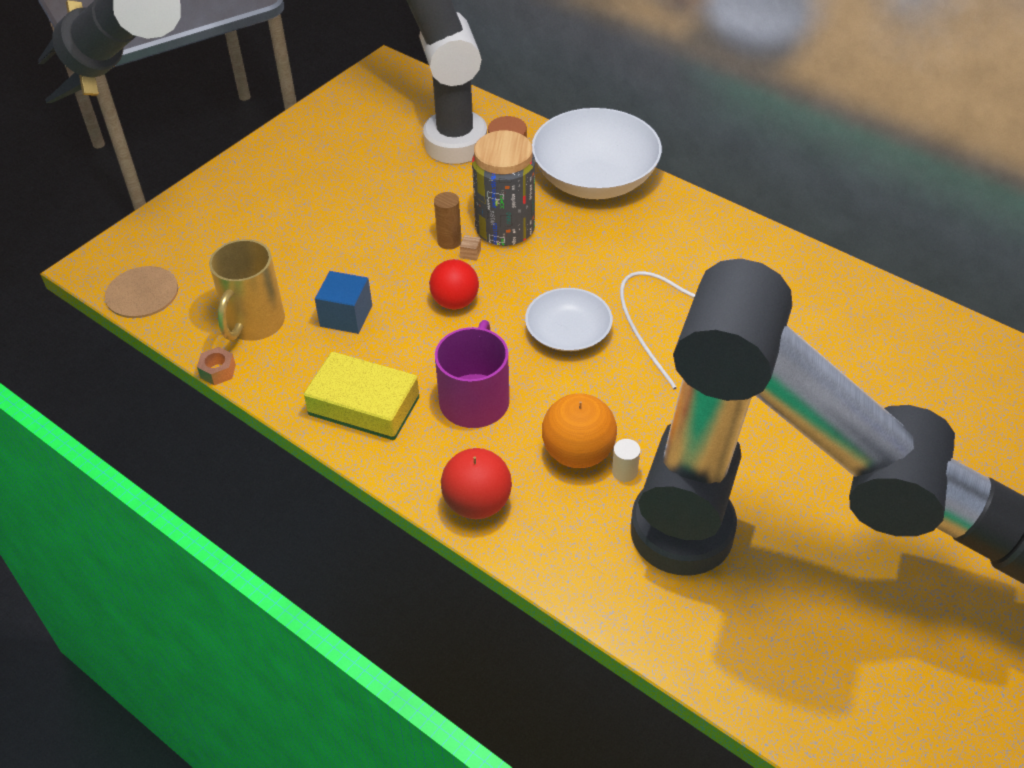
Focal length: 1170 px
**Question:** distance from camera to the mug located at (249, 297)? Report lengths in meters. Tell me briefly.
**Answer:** Maybe 1.4 m.

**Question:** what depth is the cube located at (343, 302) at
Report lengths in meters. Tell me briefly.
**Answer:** Estimated at 1.4 m.

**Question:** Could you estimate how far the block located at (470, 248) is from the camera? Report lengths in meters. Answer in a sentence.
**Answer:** The depth is 1.5 m.

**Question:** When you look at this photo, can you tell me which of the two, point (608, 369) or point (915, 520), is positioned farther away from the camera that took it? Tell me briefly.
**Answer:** Farther: point (608, 369)

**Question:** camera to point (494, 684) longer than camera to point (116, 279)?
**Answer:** yes

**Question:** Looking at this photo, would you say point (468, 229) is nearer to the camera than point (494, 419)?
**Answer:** no

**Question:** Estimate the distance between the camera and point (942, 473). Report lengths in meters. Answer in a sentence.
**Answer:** I'd say 1.0 m.

